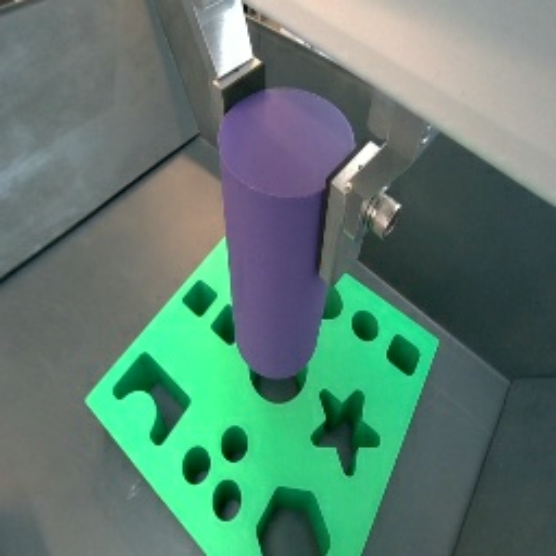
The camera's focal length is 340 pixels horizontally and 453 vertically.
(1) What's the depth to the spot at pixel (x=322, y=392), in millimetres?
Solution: 298
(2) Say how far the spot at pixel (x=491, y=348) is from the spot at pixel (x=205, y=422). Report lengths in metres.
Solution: 0.300
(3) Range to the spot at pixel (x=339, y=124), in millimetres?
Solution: 128
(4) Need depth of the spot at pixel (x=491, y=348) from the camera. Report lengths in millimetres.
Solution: 355
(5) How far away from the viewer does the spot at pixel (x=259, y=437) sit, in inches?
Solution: 10.8
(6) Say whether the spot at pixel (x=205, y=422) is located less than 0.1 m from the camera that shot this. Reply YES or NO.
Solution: NO
